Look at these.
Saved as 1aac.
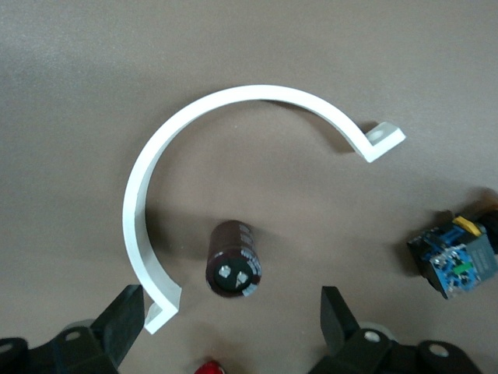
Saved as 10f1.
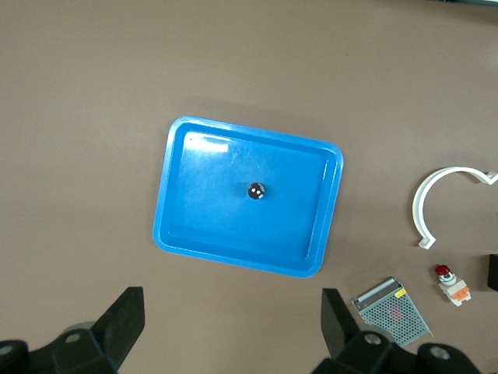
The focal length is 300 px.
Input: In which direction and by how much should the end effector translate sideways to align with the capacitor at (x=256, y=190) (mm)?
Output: right 19 mm
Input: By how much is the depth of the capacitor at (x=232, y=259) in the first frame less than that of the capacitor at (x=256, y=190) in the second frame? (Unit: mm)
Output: 392 mm
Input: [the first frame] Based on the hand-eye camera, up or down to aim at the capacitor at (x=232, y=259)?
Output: up
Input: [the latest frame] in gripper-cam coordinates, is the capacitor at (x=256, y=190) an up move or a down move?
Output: up
